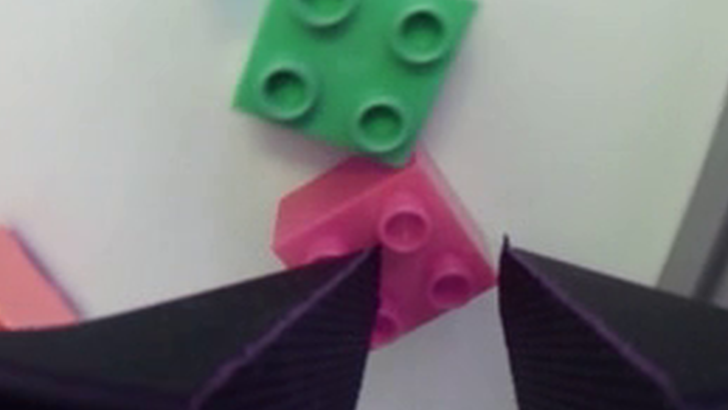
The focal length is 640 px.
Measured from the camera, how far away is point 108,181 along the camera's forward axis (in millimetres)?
130

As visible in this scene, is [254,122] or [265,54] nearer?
[265,54]

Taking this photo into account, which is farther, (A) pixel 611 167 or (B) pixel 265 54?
(A) pixel 611 167

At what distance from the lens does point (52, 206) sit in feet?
0.43

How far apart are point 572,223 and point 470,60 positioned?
1.78 inches

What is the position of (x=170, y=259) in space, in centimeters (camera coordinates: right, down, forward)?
(-4.3, 1.3, 13.9)

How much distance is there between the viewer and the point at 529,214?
5.35 inches

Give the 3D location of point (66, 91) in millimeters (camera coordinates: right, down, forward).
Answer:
(-62, -21, 120)

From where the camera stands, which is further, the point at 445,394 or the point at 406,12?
the point at 445,394

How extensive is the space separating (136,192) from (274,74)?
5.0 cm

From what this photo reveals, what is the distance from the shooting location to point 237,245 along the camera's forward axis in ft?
0.45

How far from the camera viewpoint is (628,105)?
12.4 cm

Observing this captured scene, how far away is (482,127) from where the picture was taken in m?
0.12

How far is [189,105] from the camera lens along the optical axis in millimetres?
122

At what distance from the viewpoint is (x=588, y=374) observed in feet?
0.21

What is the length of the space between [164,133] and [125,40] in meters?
0.02

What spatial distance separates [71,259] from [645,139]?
0.13 metres

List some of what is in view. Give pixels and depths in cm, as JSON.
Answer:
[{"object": "pink brick", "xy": [380, 234], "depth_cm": 10.8}, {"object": "green square brick", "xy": [352, 49], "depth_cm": 9.8}]
